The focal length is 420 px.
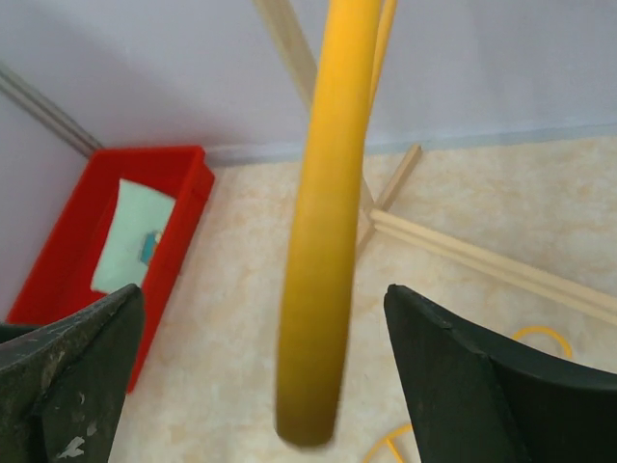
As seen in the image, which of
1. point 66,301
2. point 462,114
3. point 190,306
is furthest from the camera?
point 66,301

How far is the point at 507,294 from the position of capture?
51.4cm

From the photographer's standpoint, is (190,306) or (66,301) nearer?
(190,306)

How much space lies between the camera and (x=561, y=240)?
0.522 meters

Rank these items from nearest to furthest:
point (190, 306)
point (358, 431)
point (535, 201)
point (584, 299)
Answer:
point (584, 299), point (358, 431), point (535, 201), point (190, 306)

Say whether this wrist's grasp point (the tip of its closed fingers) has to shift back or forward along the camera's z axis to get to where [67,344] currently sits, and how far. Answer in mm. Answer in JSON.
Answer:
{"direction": "back", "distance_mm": 59}

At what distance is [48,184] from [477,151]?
0.771 metres

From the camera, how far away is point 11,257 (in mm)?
712

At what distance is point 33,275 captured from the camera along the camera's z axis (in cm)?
72.4

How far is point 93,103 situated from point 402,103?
0.554 m

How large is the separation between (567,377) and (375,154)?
24.80 inches

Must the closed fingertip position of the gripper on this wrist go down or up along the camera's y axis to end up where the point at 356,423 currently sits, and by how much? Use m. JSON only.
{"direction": "down", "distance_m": 0.209}

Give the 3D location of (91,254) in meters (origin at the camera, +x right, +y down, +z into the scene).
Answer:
(-0.434, 0.045, 0.800)

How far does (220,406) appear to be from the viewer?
569mm

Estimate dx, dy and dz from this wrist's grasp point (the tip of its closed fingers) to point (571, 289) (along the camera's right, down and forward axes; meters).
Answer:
(0.290, 0.040, 0.306)

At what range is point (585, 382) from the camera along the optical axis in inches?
2.58

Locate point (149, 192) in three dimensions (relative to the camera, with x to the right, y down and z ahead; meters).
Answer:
(-0.296, -0.072, 0.756)

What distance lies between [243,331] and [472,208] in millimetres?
366

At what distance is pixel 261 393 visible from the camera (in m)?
0.558

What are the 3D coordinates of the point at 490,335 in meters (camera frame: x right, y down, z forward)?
(0.042, 0.024, 0.100)

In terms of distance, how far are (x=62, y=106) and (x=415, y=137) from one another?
25.71 inches

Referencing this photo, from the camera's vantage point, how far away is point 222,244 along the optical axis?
70.4cm

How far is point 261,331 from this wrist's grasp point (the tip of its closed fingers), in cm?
47.3

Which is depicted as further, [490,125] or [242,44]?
[490,125]

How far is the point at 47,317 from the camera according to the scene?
0.750 m

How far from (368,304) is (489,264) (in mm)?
157

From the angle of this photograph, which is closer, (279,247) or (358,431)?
(358,431)
